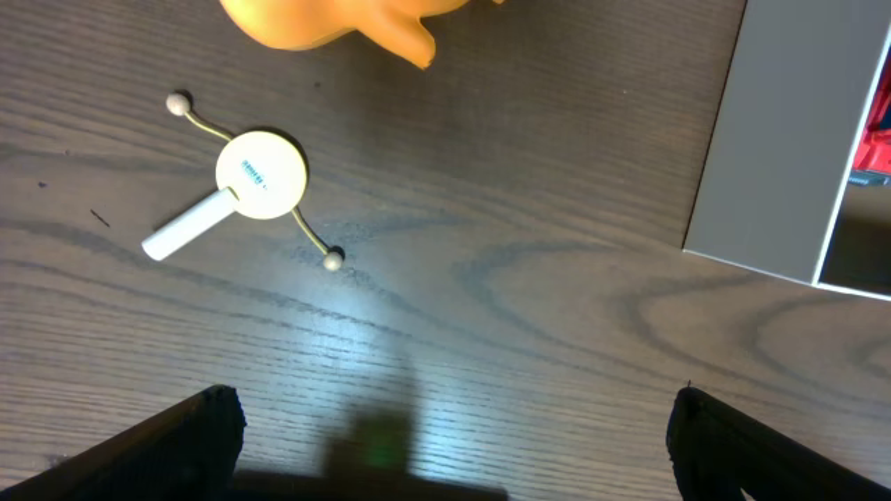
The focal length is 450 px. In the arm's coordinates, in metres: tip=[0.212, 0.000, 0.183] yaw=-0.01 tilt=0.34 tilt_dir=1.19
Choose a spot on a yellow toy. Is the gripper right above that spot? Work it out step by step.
Yellow toy: at (295, 25)
Where the gripper would land: (407, 260)
Gap right in the image ≈ -0.054 m
Gap up in the image ≈ 0.120 m
Image right, in the arm's axes = (cos(yaw), sin(yaw)) = (cos(-0.01), sin(-0.01)) = (1.000, -0.010)
Image up, in the arm's axes = (-sin(yaw), cos(yaw)) = (0.010, 1.000)
Move = gap right * image right + gap up * image up = -0.054 * (1.000, -0.010) + 0.120 * (0.010, 1.000) = (-0.053, 0.121) m
Target = tip + move = (0.212, 0.000) + (-0.053, 0.121) = (0.159, 0.121) m
Distance to move = sqrt((-0.053)^2 + 0.121^2) = 0.132 m
Lined up (within 0.02 m)? 0.132 >= 0.02, so no
